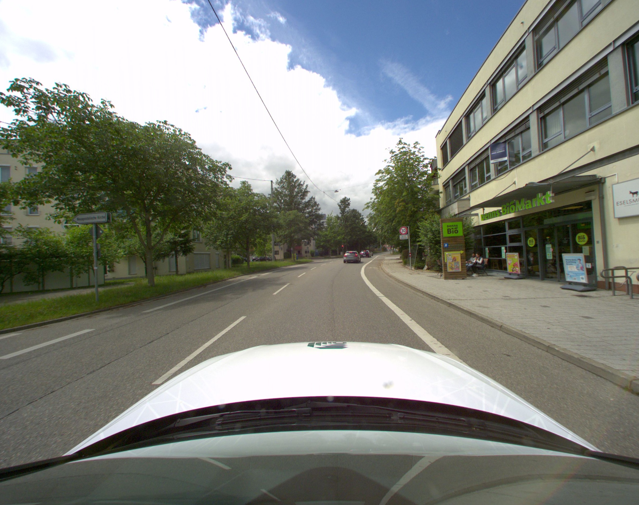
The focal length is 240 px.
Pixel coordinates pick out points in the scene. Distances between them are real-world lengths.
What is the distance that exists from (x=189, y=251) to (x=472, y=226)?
76.1 ft

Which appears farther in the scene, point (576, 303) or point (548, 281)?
point (548, 281)

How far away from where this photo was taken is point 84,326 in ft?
19.1

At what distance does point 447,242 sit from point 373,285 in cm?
431

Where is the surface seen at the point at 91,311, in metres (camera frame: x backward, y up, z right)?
(-7.34, -1.82, -7.13)

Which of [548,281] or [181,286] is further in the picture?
[181,286]

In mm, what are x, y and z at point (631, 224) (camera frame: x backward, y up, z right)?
(-6739, 753, 8664)

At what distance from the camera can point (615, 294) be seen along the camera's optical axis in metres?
6.70

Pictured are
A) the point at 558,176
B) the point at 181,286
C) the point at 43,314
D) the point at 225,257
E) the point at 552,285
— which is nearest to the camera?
the point at 43,314

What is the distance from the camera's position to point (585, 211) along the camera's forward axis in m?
8.55

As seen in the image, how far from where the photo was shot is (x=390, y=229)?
73.7 ft

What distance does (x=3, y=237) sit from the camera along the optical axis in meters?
14.4

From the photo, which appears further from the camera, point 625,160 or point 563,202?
point 563,202

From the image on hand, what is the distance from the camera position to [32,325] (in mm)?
6046

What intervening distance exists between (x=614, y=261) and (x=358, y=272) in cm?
1190

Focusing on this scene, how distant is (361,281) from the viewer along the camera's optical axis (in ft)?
39.6

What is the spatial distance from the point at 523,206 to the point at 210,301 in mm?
11612

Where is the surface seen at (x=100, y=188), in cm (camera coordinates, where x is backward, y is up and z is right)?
(-1034, 268, -964)

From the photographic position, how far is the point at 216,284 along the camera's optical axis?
13518 millimetres

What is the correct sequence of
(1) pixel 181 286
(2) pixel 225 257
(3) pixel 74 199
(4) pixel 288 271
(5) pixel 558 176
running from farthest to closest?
(2) pixel 225 257, (4) pixel 288 271, (1) pixel 181 286, (3) pixel 74 199, (5) pixel 558 176

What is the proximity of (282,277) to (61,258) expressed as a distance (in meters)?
12.8

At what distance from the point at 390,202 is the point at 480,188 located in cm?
826

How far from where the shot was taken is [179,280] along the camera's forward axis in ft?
48.7
